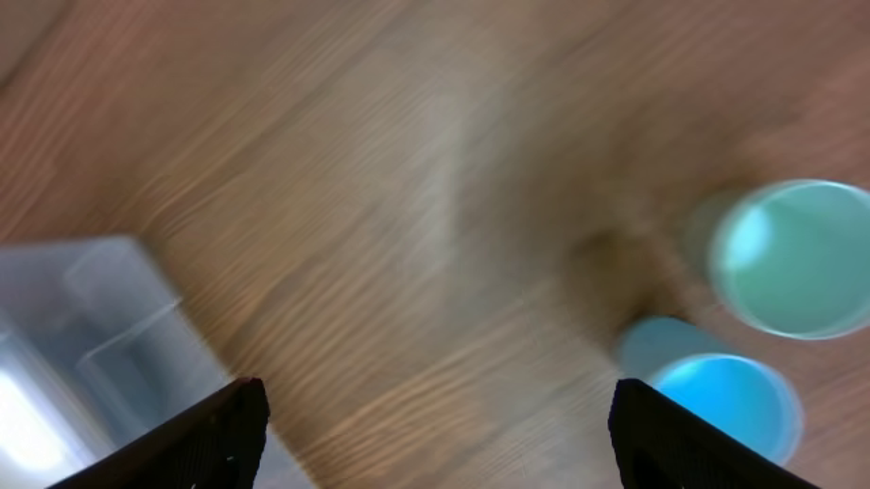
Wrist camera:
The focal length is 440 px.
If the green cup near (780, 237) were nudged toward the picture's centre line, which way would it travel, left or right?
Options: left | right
left
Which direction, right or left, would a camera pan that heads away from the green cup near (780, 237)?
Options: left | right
left
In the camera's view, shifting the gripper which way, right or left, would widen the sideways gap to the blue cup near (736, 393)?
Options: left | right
left
